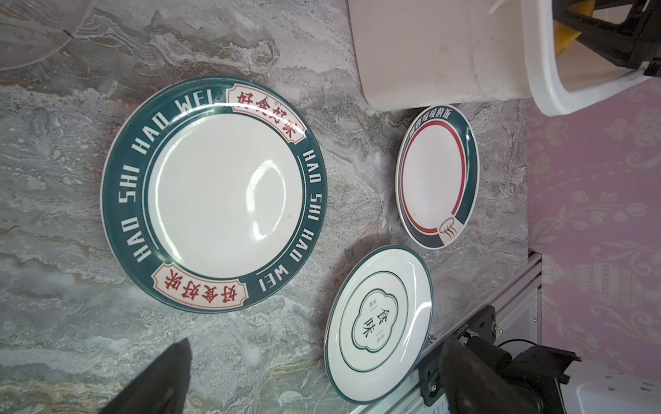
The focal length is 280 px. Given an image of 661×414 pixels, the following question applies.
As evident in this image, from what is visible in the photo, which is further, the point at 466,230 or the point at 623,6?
the point at 466,230

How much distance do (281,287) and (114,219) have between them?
14.3 centimetres

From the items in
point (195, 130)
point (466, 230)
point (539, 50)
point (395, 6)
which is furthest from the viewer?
point (466, 230)

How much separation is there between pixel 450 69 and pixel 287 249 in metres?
0.201

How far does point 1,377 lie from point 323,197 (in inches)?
10.09

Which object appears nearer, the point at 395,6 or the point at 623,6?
the point at 395,6

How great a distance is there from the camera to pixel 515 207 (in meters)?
0.565

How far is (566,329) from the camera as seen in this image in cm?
66.2

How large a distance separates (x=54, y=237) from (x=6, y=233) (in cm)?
2.3

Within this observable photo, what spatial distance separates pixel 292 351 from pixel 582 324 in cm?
66.1

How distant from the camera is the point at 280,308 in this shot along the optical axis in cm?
29.0

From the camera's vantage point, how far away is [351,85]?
1.010 ft

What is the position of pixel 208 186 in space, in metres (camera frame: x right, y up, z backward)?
(-0.102, 0.016, -0.231)

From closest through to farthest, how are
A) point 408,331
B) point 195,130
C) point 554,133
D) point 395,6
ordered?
point 195,130, point 395,6, point 408,331, point 554,133

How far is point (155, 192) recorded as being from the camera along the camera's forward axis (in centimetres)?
20.7

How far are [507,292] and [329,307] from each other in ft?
1.416

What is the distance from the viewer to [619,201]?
0.534 m

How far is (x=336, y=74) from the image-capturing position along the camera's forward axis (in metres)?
0.295

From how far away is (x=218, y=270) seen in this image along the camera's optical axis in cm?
24.2

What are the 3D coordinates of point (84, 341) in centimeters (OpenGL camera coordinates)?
(-17.7, -9.0, -19.9)

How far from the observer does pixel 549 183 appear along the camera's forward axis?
609mm

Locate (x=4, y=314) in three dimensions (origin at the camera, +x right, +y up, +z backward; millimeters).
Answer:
(-208, -64, -172)

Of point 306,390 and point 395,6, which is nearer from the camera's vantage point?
point 395,6
